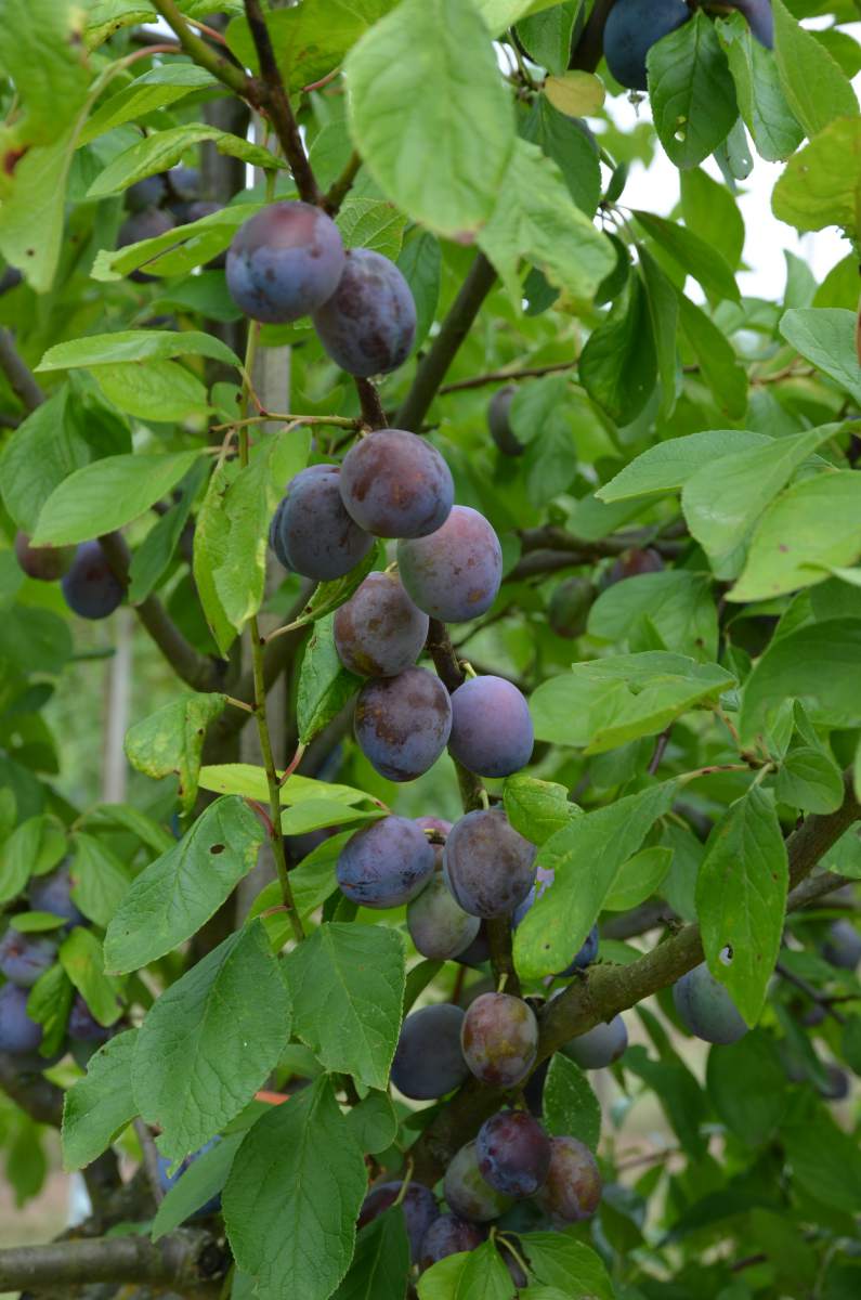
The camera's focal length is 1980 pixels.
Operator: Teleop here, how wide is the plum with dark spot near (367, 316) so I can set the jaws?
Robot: Looks like 0.030 m.
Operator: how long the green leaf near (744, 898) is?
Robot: It's about 0.074 m long.
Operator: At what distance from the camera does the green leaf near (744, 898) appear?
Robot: It's about 0.642 m away.
